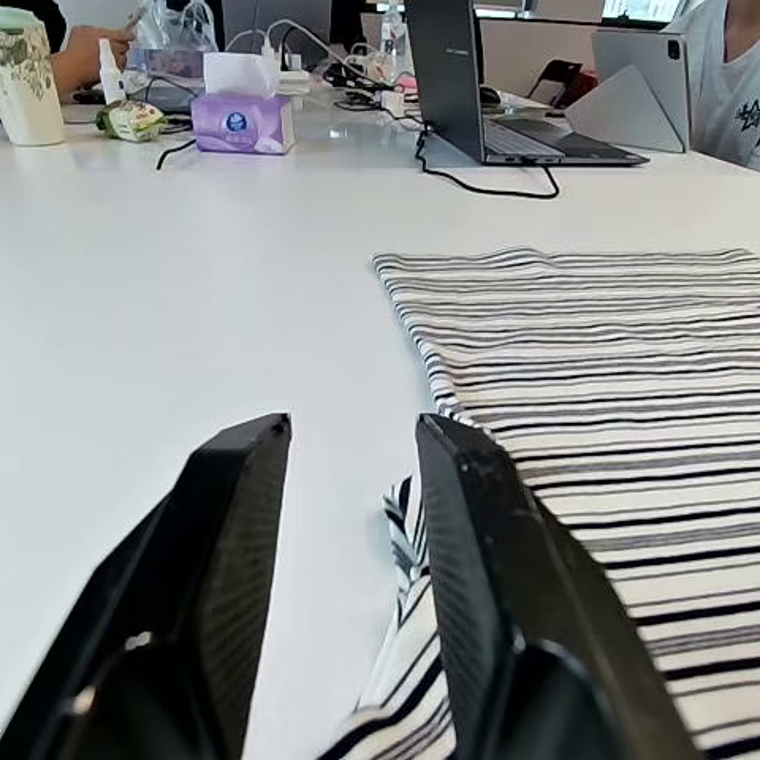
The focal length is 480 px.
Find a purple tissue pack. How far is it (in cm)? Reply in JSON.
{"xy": [228, 122], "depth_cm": 63.1}
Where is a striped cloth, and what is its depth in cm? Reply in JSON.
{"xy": [675, 396], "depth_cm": 24.9}
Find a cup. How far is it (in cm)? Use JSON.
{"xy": [10, 43], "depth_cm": 55.2}
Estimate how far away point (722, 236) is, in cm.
45.6
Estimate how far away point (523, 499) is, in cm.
6.6
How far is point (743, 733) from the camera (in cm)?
12.9
